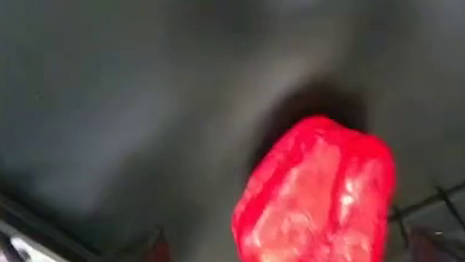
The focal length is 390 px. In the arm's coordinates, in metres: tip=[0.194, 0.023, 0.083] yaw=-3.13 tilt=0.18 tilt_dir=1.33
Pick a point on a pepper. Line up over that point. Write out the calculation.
Pepper: pixel (309, 214)
Going straight down, the gripper lands at: (288, 152)
Error right in the picture ≈ 0.009 m
Error up in the picture ≈ -0.020 m
Picture right, in the arm's axes = (cos(yaw), sin(yaw)) = (cos(-3.13), sin(-3.13)) = (-1.000, -0.012)
Picture up, in the arm's axes = (-sin(yaw), cos(yaw)) = (0.012, -1.000)
Move = error right × picture right + error up × picture up = 0.009 × (-1.000, -0.012) + (-0.020) × (0.012, -1.000) = (-0.009, 0.020) m
New position = tip + move = (0.194, 0.023) + (-0.009, 0.020) = (0.185, 0.043) m
Distance to move = √((-0.009)² + 0.020²) = 0.022 m
Lined up to begin with (within 0.02 m)? 0.022 ≥ 0.02, so no
